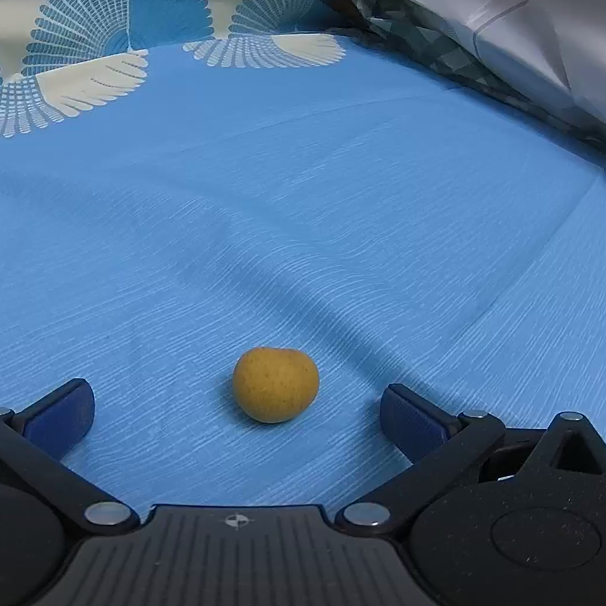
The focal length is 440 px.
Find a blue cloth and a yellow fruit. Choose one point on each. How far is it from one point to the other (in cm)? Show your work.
Blue cloth: at (361, 213), depth ≈ 22.9 cm
Yellow fruit: at (276, 383), depth ≈ 13.0 cm
Difference in the image plane ≈ 8.7 cm
Depth difference = 22.9 - 13.0 = 9.9 cm
Distance = √(difference in the image plane² + depth difference²) = √(8.7² + 9.9²) = 13.2 cm
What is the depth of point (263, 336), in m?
0.163
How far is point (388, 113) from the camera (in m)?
0.359
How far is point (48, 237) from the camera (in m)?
0.206
